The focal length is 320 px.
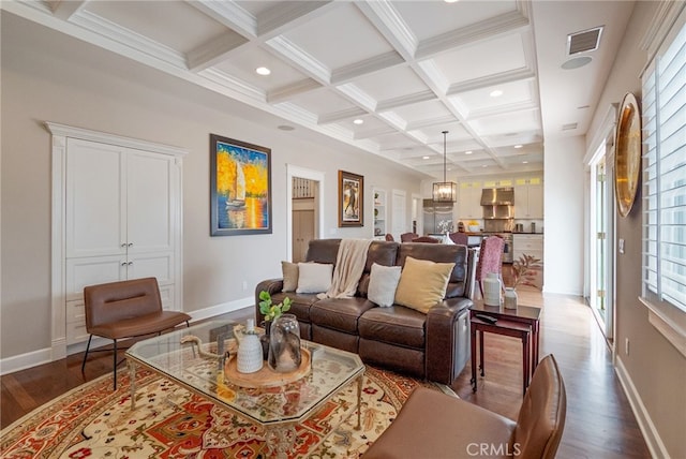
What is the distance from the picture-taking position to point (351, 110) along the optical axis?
452 cm

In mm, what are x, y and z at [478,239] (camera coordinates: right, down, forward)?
(3896, 293, 9078)

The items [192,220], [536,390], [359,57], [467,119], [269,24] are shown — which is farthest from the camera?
[467,119]

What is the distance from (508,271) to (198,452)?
7.74m

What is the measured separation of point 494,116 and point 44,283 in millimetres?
5745

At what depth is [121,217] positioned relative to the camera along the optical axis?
3.26 meters

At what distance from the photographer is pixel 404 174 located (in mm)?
8953

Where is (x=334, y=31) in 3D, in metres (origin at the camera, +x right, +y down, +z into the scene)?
(-0.07, -1.73, 2.76)

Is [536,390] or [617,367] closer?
[536,390]

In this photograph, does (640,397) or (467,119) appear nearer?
(640,397)

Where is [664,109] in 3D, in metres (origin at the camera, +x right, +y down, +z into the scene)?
(1.60, -0.59, 1.57)

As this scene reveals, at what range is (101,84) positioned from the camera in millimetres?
3072

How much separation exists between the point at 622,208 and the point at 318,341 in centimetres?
266

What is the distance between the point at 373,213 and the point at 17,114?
19.8 ft

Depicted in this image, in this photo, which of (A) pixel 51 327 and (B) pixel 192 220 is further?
(B) pixel 192 220

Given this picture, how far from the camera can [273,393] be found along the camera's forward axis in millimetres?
1559

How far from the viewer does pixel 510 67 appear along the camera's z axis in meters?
3.36

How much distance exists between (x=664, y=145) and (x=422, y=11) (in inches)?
73.9

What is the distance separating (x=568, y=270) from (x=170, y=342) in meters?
5.89

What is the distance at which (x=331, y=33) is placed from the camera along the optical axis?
2.79m

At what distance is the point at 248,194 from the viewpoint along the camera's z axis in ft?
14.8

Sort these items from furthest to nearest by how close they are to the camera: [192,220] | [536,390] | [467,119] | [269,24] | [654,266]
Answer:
[467,119]
[192,220]
[269,24]
[654,266]
[536,390]

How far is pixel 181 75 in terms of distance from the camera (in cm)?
318
